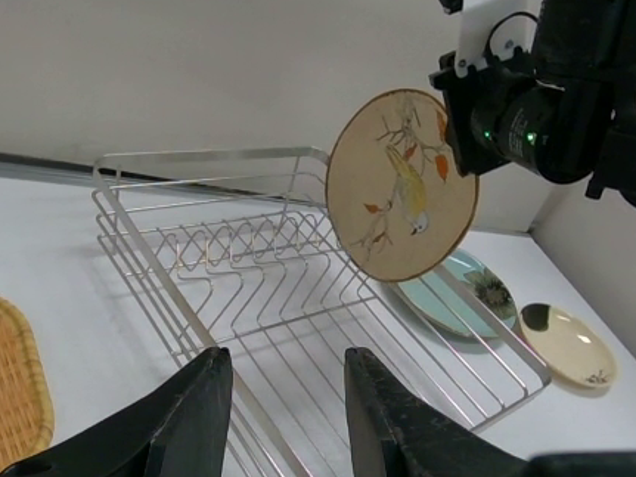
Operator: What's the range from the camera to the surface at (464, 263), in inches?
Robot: 34 inches
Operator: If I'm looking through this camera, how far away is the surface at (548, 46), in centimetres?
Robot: 38 centimetres
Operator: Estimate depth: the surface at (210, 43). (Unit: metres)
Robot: 0.69 metres
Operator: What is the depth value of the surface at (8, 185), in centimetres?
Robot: 64 centimetres
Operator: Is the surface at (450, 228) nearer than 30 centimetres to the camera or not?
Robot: no
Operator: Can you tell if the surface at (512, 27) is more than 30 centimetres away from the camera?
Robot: yes
